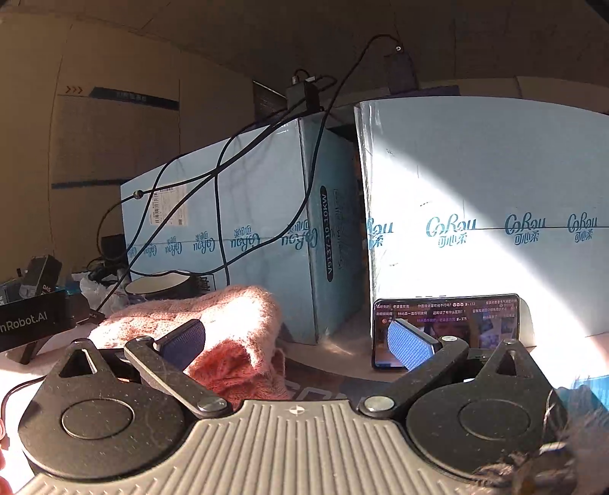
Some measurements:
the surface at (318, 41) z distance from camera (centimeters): 226.6
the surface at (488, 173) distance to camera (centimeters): 22.7
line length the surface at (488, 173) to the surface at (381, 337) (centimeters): 20.0
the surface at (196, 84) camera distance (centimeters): 227.1
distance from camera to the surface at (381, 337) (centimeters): 27.2
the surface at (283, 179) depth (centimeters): 32.5
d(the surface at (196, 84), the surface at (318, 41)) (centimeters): 127.9
